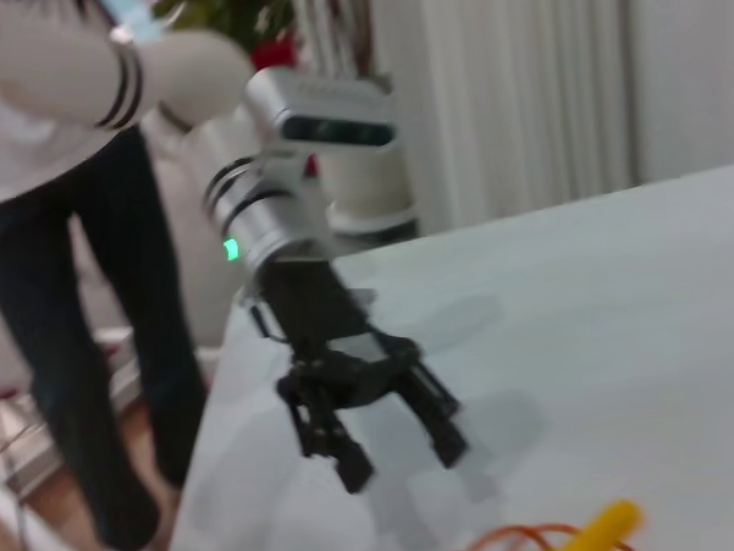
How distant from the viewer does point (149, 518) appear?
140.3 cm

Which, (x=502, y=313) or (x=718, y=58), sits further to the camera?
(x=718, y=58)

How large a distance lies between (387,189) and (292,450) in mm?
1766

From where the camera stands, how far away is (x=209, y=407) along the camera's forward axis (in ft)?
1.931

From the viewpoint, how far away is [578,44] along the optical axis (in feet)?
5.104

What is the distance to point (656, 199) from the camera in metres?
0.705

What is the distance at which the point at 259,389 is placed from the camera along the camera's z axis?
0.592 metres

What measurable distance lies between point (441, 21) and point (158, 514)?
120.1 cm

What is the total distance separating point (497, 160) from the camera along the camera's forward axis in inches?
69.96

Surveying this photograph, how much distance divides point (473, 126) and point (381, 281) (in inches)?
45.02

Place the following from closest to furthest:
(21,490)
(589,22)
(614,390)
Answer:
(614,390)
(589,22)
(21,490)

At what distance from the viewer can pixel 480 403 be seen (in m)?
0.507

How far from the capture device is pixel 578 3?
1.514 m

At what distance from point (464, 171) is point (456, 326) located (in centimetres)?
127.9

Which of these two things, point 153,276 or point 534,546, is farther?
point 153,276

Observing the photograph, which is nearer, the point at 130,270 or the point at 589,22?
the point at 130,270

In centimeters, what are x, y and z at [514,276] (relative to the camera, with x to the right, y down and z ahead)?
(12.9, 0.1, 64.6)

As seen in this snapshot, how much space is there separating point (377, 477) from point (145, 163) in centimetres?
92.6

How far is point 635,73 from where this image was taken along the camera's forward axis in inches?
60.47

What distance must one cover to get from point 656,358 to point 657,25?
41.58 inches

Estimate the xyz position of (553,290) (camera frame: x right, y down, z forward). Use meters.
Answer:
(0.155, 0.012, 0.611)

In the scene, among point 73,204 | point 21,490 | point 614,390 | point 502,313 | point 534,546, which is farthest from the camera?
point 21,490

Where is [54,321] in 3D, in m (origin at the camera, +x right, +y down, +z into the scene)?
(-0.499, 0.074, 1.197)
